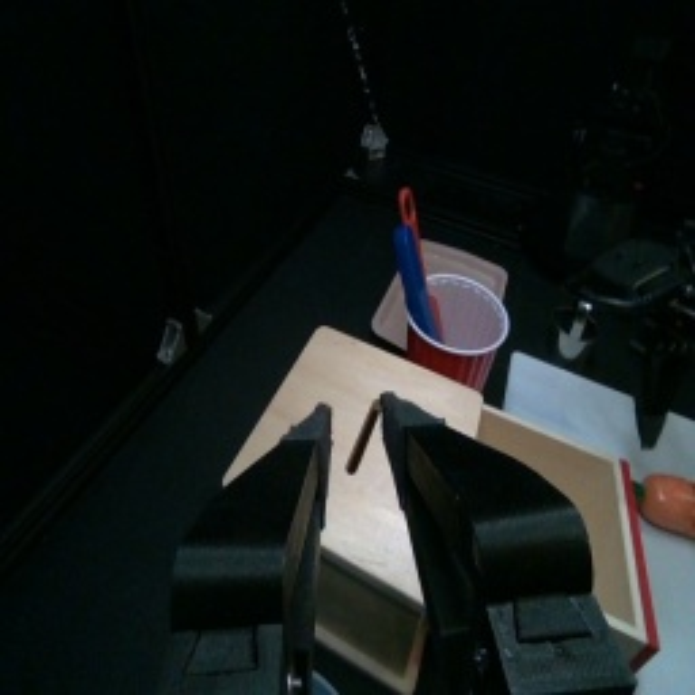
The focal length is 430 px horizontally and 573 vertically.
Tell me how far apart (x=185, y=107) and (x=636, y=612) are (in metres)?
0.51

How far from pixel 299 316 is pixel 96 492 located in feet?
0.92

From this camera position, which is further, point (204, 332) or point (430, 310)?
point (204, 332)

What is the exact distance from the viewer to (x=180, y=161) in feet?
1.50

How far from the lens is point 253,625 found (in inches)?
2.73

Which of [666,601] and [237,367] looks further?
[237,367]

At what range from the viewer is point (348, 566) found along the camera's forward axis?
0.24 meters

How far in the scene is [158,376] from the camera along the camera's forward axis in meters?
0.48

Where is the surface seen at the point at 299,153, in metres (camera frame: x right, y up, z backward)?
(-0.077, 0.231, -0.663)

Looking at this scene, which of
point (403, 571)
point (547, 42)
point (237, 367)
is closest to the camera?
point (403, 571)

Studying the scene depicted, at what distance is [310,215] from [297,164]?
69 mm

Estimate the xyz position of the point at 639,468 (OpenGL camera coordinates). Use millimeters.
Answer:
(307, -94, -446)

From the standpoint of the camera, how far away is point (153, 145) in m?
0.41

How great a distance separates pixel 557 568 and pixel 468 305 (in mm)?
369

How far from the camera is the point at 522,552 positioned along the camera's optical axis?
0.236 ft

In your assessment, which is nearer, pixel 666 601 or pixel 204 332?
pixel 666 601

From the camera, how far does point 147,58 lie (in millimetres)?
386

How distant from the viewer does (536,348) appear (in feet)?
1.82

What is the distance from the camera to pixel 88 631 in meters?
0.33

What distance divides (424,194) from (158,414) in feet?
1.76

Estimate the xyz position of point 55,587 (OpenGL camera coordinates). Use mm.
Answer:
(-244, -148, -351)

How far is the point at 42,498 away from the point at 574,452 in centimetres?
45.9

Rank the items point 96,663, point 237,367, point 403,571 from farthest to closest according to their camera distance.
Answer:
point 237,367 → point 96,663 → point 403,571
